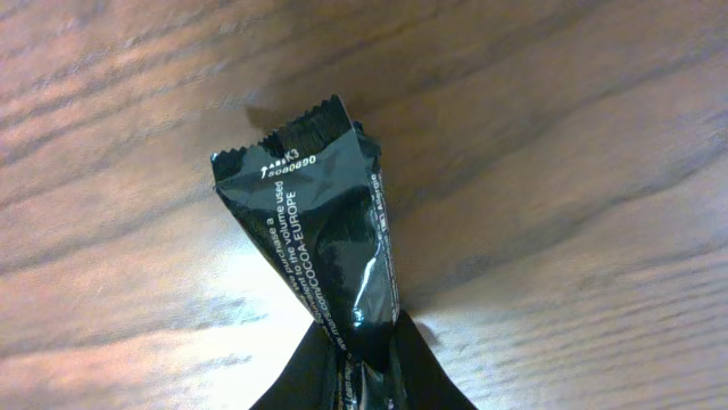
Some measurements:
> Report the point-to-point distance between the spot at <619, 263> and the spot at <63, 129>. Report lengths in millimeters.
Around 142 mm
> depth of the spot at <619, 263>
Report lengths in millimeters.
Around 91 mm
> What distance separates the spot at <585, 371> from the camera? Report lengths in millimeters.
Around 102 mm
